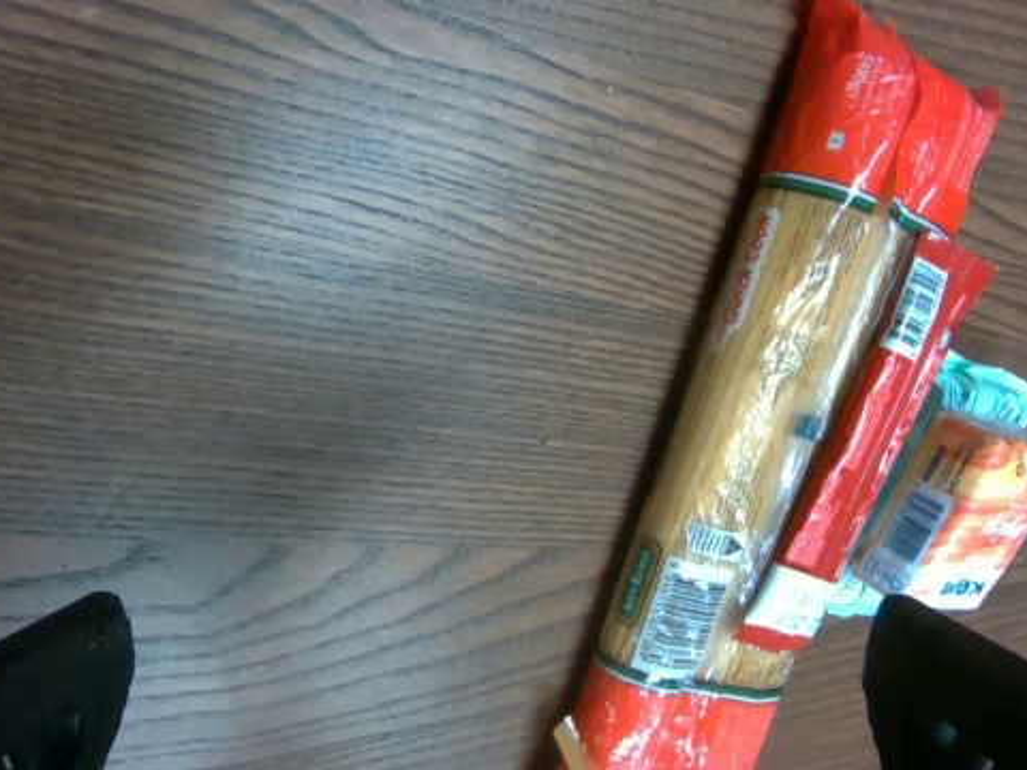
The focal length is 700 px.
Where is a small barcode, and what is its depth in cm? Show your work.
Location: (921, 298)
Opposite edges: (899, 353), (933, 266)
Size in the image = sqrt((933 - 899)**2 + (353 - 266)**2) = 93 px
True size ~ 3.2 cm
Distance = focal length * true size / size in the image = 700 * 3.2 / 93 = 24.1 cm
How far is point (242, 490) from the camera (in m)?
0.209
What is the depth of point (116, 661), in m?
0.093
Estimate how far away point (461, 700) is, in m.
0.256
